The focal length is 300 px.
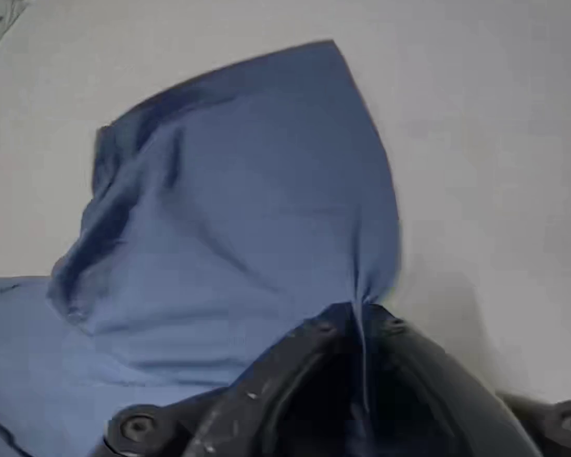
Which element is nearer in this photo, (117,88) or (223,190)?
(223,190)

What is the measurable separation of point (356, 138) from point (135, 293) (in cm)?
14.1

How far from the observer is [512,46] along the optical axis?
0.140 meters

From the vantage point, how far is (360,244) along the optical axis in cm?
12.7

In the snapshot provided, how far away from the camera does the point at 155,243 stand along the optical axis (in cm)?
15.0

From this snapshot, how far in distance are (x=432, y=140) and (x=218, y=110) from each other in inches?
4.82

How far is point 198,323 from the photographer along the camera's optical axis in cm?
13.3

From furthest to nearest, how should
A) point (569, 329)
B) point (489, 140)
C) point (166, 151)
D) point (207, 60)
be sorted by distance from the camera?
point (207, 60), point (166, 151), point (489, 140), point (569, 329)

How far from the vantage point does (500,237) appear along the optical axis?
0.374ft

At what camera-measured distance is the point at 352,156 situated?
0.139 m

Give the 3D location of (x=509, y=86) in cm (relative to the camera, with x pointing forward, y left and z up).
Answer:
(13.3, -13.7, 8.8)

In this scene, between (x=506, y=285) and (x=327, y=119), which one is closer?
(x=506, y=285)

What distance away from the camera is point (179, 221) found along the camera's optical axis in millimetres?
150

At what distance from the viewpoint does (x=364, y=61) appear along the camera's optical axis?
15.8cm

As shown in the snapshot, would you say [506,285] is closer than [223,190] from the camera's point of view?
Yes

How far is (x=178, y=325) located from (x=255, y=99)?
12.6 cm

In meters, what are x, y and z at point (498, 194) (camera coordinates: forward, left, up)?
(0.119, -0.105, 0.014)

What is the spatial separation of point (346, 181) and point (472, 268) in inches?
2.84

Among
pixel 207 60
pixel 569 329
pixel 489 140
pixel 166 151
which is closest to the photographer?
pixel 569 329

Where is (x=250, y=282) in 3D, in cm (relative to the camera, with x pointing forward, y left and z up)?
(13.5, 1.7, -2.5)

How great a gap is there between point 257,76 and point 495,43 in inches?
6.73

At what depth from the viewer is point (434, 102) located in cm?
14.0

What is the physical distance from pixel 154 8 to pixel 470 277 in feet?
1.195
